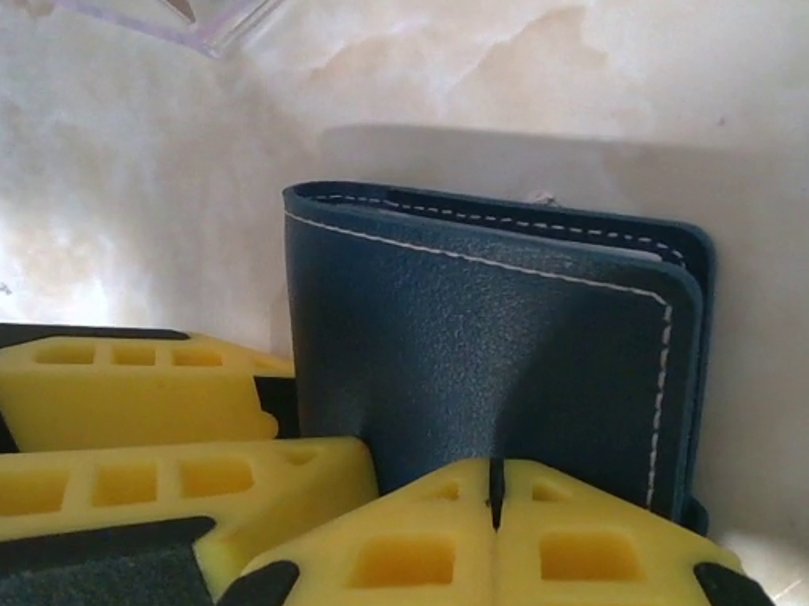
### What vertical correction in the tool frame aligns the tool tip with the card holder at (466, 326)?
Up 2.3 centimetres

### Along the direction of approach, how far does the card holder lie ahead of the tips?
1.1 centimetres

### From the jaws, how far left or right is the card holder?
Left 0.5 centimetres

